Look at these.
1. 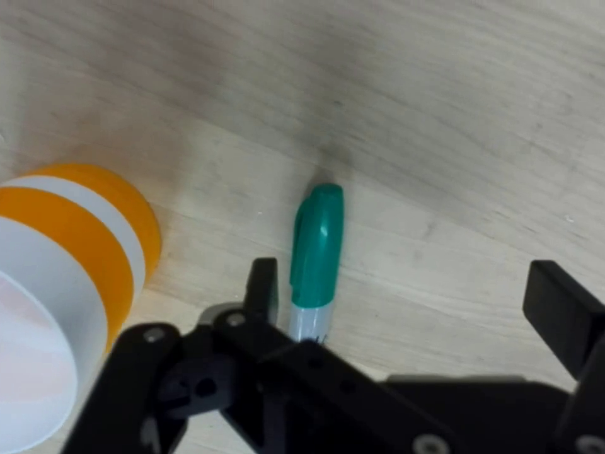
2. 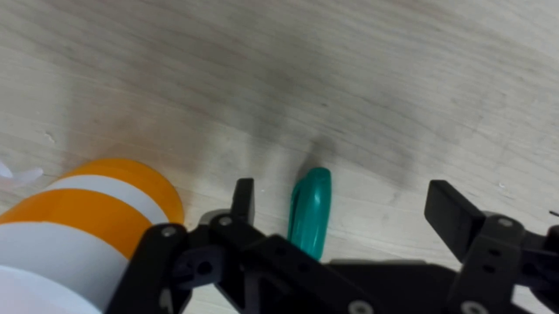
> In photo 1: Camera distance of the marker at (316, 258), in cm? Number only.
18.4
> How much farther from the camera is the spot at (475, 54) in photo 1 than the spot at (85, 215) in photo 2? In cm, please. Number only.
5.6
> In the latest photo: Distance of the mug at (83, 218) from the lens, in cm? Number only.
11.3
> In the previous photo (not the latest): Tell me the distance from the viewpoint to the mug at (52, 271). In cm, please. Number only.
13.0
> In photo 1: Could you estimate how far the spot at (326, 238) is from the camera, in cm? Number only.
18.2
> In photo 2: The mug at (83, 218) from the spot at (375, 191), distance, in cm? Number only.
13.7
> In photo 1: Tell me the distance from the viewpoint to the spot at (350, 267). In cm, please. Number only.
20.8
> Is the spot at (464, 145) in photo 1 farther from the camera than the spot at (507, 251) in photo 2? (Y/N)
Y
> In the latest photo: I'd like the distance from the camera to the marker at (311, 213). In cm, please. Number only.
15.8
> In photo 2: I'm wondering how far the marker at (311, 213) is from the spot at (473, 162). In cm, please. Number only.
9.2
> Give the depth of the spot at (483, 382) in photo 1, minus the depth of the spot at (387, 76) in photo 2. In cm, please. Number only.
-5.8
